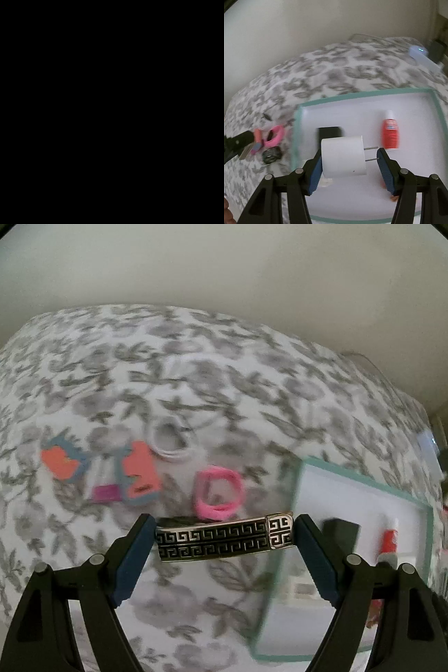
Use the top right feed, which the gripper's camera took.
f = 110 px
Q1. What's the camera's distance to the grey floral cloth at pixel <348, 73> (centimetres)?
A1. In camera coordinates, the grey floral cloth at pixel <348, 73> has a depth of 27.4 cm.

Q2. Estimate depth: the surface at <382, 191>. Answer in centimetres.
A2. In camera coordinates, the surface at <382, 191> has a depth of 13.6 cm.

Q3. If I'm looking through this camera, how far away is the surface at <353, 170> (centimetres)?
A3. The camera sees the surface at <353, 170> at a depth of 8.9 cm.

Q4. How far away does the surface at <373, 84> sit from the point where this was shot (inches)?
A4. The camera is separated from the surface at <373, 84> by 9.4 in.

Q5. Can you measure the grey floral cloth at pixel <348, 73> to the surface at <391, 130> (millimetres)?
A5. distance from the grey floral cloth at pixel <348, 73> to the surface at <391, 130> is roughly 182 mm

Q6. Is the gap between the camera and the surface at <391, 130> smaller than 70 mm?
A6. no

